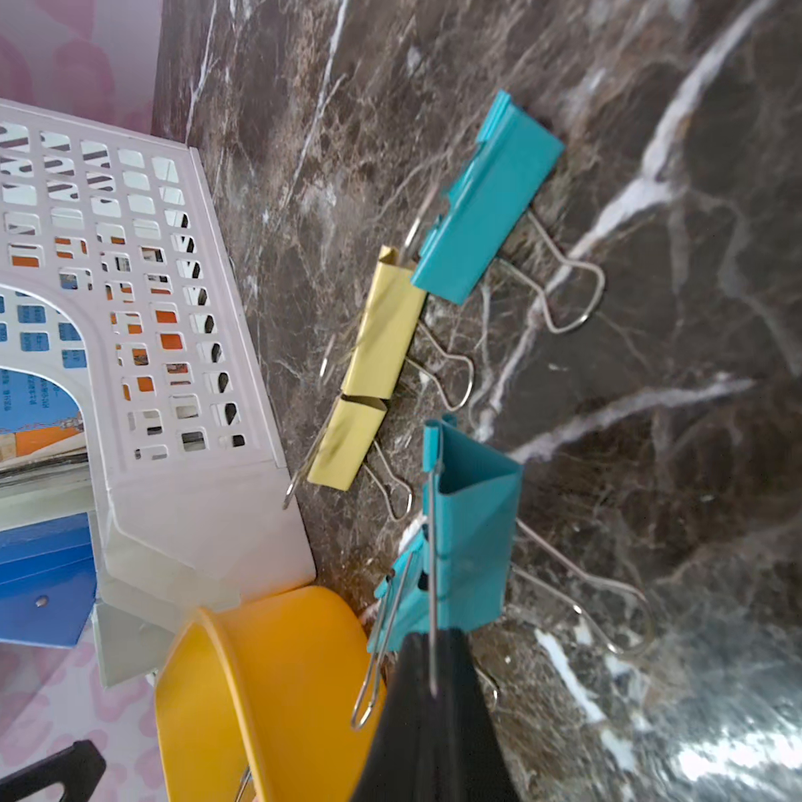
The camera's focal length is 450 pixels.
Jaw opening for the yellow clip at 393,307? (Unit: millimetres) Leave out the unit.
20
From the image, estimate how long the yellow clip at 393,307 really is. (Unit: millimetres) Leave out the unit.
49
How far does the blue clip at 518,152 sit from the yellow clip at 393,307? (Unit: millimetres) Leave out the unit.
65
